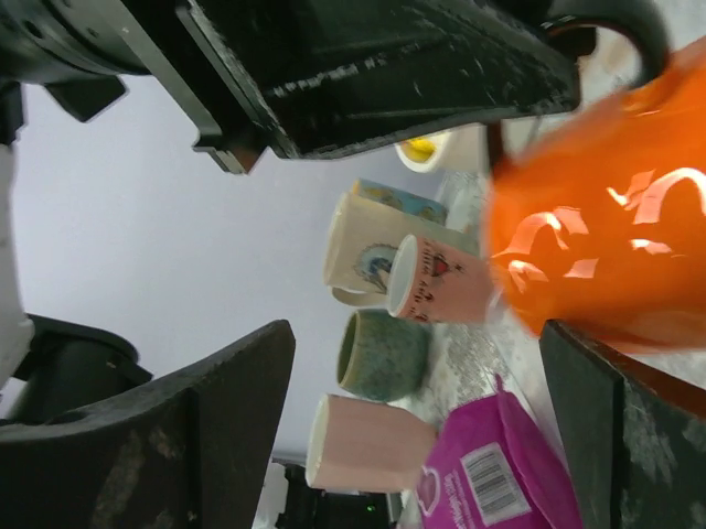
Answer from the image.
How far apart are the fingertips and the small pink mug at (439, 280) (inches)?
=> 8.5 in
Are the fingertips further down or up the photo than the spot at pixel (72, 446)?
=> up
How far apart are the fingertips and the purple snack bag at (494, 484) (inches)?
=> 5.4 in
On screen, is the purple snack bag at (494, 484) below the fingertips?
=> yes
